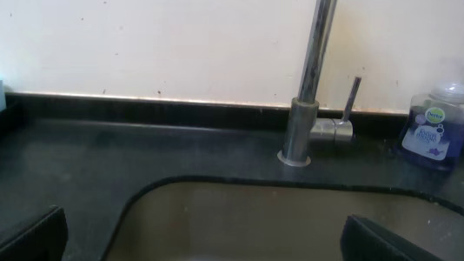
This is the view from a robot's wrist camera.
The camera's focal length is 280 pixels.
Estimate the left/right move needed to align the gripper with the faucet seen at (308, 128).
0.116 meters right
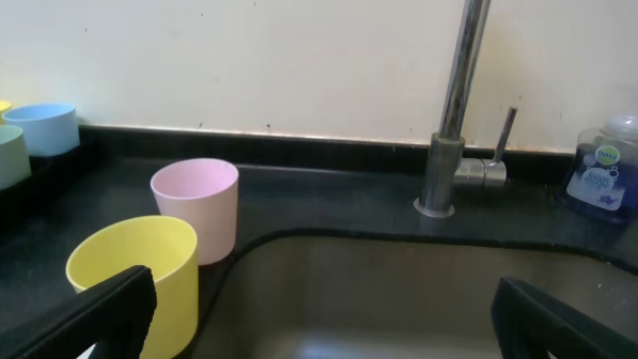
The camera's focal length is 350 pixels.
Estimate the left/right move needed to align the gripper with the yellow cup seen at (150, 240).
0.137 meters left
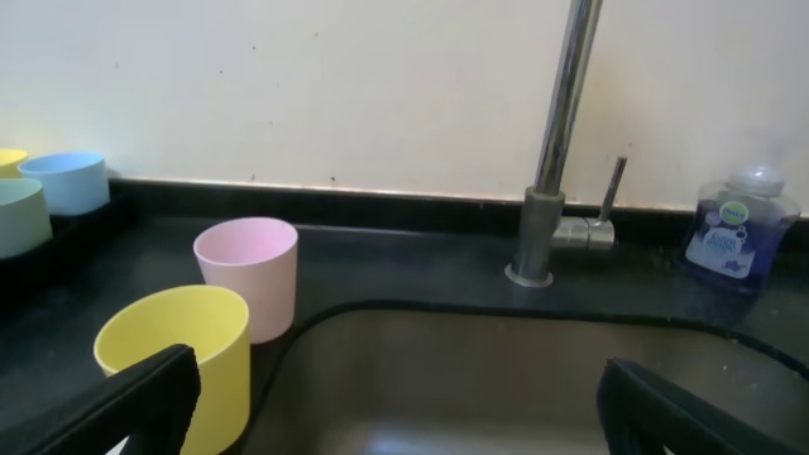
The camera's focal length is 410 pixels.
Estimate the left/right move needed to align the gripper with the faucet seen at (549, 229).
0.116 meters right
